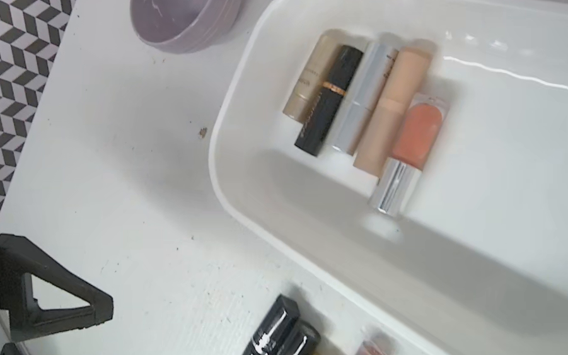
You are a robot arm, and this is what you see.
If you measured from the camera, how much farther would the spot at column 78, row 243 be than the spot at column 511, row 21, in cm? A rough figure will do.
Roughly 20 cm
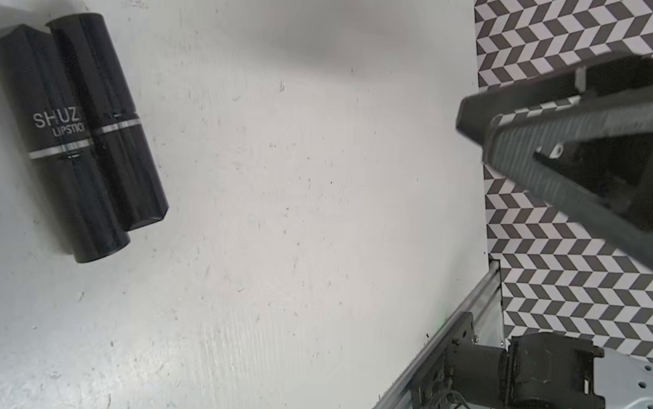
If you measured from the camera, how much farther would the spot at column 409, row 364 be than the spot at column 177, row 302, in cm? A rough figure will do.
Roughly 23 cm
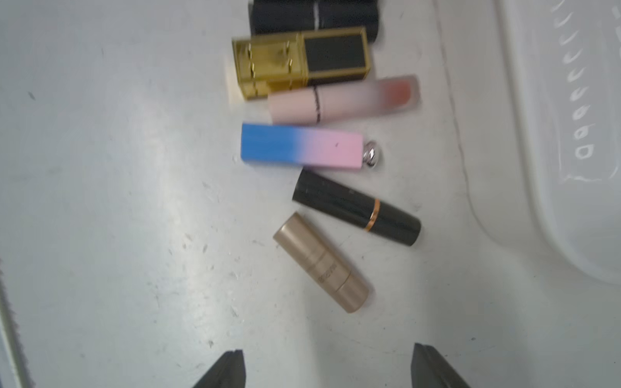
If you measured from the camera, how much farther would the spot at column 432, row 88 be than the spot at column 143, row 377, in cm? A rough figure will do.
Roughly 4 cm
